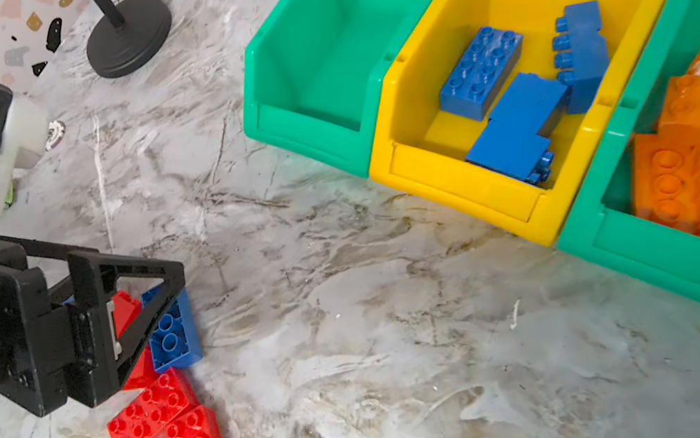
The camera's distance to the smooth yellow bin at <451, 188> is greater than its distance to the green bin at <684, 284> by 2in.
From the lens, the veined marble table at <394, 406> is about 12in away.
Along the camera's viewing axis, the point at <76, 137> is 19in out.
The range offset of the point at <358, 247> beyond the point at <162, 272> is 4in.
